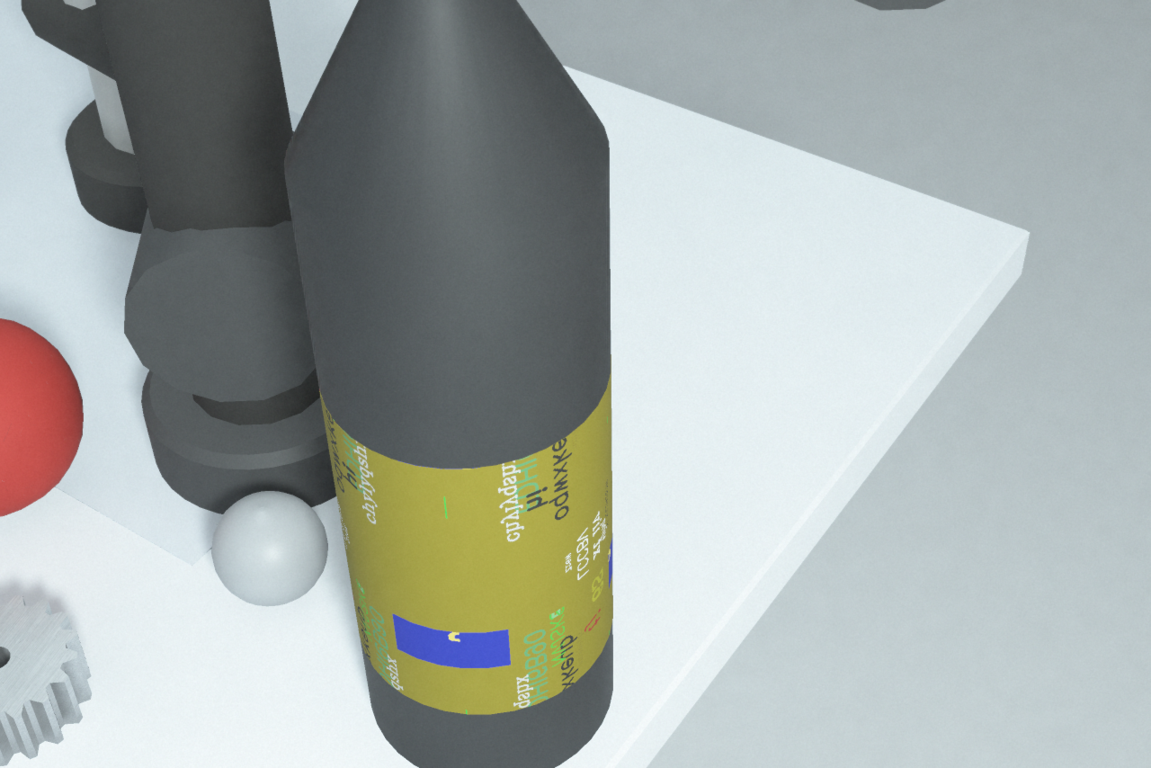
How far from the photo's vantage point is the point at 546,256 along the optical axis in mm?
455

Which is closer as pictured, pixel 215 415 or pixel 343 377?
pixel 343 377

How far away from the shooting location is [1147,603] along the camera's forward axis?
1570mm

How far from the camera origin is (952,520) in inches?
64.88

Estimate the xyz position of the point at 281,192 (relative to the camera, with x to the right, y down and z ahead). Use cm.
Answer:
(-10.4, -6.8, 62.3)

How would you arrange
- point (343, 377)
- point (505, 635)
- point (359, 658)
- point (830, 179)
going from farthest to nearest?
1. point (830, 179)
2. point (359, 658)
3. point (505, 635)
4. point (343, 377)

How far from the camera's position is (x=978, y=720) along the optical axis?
4.858 feet

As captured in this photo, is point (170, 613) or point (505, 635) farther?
point (170, 613)

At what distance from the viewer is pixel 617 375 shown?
0.75m

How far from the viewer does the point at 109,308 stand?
0.79 meters

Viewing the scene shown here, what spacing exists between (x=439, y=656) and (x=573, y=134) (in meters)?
0.19

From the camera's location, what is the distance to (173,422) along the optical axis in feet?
2.24

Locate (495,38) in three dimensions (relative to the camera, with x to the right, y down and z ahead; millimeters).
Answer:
(-20, -86, 435)

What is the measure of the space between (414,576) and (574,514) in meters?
0.05

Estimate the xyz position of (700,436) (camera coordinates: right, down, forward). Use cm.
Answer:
(5.2, 2.2, 72.2)

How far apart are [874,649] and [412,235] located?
3.837 ft

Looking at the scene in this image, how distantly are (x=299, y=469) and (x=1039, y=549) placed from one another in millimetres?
1091

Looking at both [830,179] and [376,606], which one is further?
[830,179]

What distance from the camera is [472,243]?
0.44 m

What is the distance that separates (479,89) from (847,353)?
0.36 meters

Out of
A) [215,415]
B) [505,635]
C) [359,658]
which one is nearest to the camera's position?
[505,635]

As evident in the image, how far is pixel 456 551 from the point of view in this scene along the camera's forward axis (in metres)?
0.52

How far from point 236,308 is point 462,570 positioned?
15.6 cm
